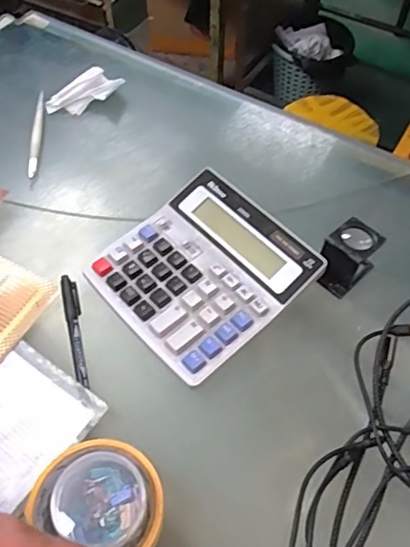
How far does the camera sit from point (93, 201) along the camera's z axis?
1.910ft

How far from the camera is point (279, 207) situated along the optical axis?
0.58m

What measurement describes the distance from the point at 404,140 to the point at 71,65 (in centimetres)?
55.0

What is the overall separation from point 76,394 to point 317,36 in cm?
154.8

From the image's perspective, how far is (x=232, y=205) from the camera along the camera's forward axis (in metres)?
0.53

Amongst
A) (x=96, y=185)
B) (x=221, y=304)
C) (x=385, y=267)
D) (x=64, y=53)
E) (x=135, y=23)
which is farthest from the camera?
(x=135, y=23)

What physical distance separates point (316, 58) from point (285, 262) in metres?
1.37

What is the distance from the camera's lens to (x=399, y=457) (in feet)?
1.38

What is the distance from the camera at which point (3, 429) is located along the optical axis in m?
0.44

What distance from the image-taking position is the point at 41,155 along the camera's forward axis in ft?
2.05

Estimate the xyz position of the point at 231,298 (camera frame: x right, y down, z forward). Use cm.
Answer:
(2.3, 2.2, 47.9)

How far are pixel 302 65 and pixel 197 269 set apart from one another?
133.9 cm

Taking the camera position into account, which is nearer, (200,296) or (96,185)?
(200,296)

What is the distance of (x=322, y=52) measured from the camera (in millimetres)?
1675

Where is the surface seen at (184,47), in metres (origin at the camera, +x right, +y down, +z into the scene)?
(-0.069, -0.747, 1.807)

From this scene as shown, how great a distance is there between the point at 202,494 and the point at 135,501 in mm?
125

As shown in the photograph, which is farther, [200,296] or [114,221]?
[114,221]

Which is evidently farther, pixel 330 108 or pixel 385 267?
pixel 330 108

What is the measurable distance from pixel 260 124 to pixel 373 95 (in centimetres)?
129.8

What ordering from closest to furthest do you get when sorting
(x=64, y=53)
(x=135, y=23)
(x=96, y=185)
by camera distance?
1. (x=96, y=185)
2. (x=64, y=53)
3. (x=135, y=23)

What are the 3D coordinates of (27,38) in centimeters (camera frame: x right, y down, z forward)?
(-24.8, -32.8, 76.8)

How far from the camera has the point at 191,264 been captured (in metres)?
0.50

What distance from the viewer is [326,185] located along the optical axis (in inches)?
23.39
